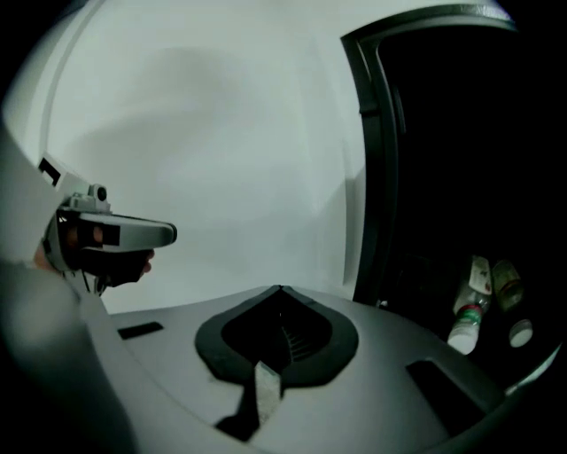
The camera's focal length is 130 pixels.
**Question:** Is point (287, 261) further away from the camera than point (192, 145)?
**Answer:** Yes.

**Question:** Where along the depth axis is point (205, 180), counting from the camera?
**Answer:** 32.4 centimetres.

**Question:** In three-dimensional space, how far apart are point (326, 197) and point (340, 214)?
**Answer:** 8.8 centimetres.

